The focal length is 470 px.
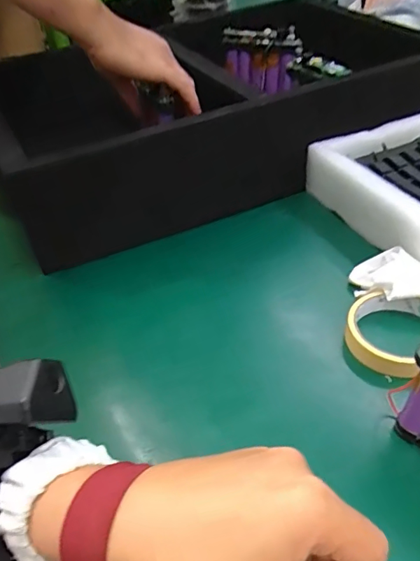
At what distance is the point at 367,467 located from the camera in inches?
13.75

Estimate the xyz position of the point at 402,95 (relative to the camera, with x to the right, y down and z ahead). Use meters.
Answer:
(0.217, -0.199, 0.600)

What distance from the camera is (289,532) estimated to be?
15.6cm

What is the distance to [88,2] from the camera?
0.553m

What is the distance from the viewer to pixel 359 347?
1.324 ft

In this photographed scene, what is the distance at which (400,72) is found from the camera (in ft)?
1.919

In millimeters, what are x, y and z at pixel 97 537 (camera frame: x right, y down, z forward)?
(-42, 97, 161)

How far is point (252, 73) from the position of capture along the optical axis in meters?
0.798

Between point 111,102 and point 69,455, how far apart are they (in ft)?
2.215

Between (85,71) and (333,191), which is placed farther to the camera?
(85,71)

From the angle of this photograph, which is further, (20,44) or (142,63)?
(20,44)

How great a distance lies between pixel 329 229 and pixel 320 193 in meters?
0.063

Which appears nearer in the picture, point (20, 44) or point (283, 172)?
point (283, 172)

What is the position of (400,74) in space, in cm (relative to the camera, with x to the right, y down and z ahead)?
(20.8, -21.6, 58.5)

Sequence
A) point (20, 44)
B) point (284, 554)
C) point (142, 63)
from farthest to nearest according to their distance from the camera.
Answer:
point (20, 44) → point (142, 63) → point (284, 554)

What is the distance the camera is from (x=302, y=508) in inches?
6.33

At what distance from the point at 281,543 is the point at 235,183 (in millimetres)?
530

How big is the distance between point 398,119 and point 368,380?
36.5 centimetres

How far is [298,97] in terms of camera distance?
564 mm

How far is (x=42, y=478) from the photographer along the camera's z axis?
0.182 m

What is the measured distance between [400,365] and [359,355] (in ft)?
0.117

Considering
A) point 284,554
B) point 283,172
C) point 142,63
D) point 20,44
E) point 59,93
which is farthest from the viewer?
point 20,44

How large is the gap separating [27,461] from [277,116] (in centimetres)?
48.5
